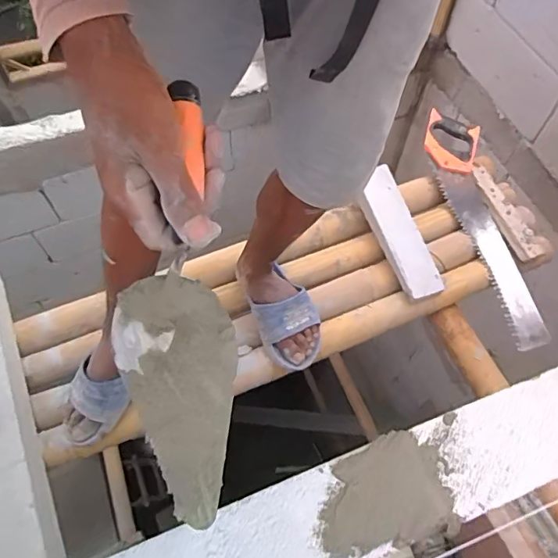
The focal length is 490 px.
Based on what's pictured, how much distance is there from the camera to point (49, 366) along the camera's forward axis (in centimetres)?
91.7

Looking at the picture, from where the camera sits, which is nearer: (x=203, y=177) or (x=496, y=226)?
(x=203, y=177)

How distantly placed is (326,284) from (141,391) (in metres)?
0.717

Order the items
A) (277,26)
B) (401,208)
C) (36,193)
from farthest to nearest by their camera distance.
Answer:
(36,193) > (401,208) > (277,26)

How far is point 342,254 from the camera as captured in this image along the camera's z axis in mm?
1031

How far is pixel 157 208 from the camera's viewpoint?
1.083 ft

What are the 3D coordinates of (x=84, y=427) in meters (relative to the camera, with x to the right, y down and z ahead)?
(-0.330, 0.251, 0.833)

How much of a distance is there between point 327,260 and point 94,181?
84.0cm

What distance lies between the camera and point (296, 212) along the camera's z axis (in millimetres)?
672

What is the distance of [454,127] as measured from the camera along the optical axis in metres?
1.095

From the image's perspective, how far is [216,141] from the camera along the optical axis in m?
0.350

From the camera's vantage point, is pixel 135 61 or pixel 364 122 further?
pixel 364 122

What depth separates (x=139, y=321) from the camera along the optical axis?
33.9cm

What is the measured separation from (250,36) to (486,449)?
1.458 ft

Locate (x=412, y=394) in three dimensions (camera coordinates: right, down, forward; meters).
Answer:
(0.668, 0.578, 2.464)

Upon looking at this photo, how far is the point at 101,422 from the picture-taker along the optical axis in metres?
0.833

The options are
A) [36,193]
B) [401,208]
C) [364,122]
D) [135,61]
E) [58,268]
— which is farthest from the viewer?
[58,268]

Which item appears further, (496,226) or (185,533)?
(496,226)

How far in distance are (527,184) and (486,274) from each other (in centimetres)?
52.5

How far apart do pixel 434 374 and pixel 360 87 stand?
216.5 cm

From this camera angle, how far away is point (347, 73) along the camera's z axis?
1.503 feet

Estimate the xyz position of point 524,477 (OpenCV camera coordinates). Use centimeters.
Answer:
(18.8, 15.1, 37.5)

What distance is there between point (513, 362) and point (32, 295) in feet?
5.426
